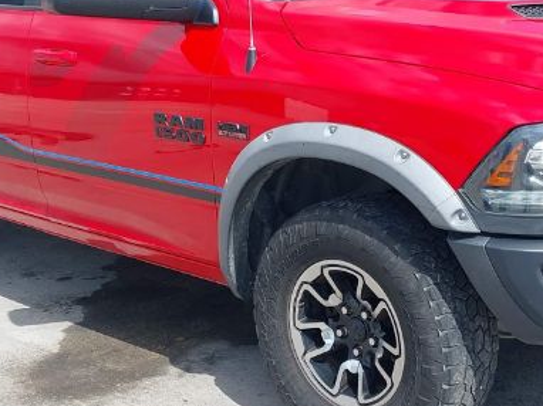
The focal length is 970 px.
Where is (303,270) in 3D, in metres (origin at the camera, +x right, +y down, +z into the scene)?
(0.10, 0.21, 3.01)

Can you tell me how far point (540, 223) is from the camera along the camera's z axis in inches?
96.7

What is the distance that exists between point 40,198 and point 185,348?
34.7 inches

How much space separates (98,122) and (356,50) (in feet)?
4.04

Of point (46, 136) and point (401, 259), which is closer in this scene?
point (401, 259)

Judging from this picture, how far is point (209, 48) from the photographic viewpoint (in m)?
3.22

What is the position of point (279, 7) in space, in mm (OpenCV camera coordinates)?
(26, -619, 3091)

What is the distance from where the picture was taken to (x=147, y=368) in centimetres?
386

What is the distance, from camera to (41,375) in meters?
3.85

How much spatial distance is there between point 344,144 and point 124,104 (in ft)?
3.52

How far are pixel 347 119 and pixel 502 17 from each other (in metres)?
0.54

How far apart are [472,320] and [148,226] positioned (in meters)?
1.39

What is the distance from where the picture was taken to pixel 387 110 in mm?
2694

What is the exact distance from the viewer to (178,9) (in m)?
3.19

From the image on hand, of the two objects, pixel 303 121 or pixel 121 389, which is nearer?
pixel 303 121

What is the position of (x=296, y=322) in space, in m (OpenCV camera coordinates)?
(0.08, 0.38, 3.10)

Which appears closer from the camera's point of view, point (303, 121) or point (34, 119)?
point (303, 121)

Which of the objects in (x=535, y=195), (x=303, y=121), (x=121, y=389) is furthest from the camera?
(x=121, y=389)

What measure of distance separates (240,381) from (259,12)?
141 cm

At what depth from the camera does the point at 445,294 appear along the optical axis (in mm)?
2688

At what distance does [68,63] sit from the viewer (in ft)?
12.3

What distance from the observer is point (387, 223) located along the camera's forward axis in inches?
109

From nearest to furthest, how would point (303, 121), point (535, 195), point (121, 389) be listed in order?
point (535, 195), point (303, 121), point (121, 389)
